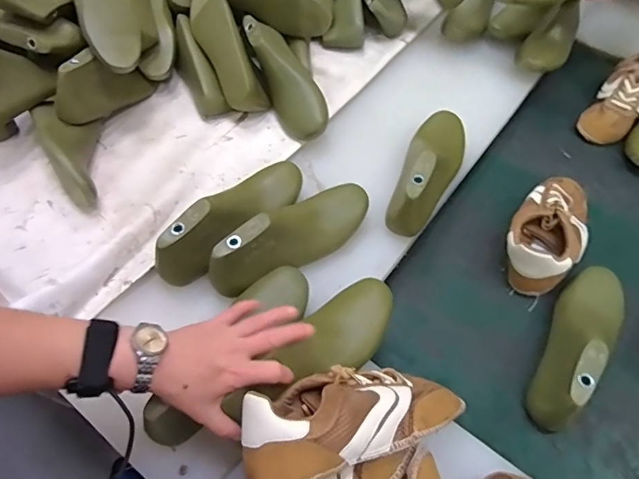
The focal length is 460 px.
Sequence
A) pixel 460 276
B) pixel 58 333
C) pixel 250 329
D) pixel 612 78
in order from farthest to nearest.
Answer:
1. pixel 612 78
2. pixel 460 276
3. pixel 250 329
4. pixel 58 333

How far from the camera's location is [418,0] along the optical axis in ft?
3.274

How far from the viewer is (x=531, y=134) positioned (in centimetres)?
84.7

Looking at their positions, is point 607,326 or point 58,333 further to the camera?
point 607,326

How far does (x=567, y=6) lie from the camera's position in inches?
34.18

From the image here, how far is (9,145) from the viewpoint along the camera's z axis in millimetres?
688

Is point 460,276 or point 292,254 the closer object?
point 292,254

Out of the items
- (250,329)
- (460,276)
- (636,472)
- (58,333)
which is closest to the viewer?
(58,333)

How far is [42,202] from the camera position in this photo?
24.65 inches

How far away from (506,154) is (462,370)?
407 millimetres

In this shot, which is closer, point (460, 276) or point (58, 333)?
point (58, 333)

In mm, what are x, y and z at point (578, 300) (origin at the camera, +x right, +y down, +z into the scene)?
(321, 76, 596)

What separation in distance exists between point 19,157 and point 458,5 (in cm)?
80.8

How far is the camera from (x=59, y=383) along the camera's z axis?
34.8 cm

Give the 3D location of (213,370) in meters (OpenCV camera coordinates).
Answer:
(-0.095, 0.116, 0.400)

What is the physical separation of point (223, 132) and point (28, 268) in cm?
34.4

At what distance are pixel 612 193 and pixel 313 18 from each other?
1.833 ft

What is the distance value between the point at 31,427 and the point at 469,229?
47.36 inches

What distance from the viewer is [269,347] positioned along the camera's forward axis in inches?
17.10

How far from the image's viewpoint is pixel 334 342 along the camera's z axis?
1.676 ft

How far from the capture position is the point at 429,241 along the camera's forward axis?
2.263 feet

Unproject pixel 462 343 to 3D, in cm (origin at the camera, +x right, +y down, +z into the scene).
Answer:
(18.5, 13.6, 61.4)

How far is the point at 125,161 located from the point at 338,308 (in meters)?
0.413
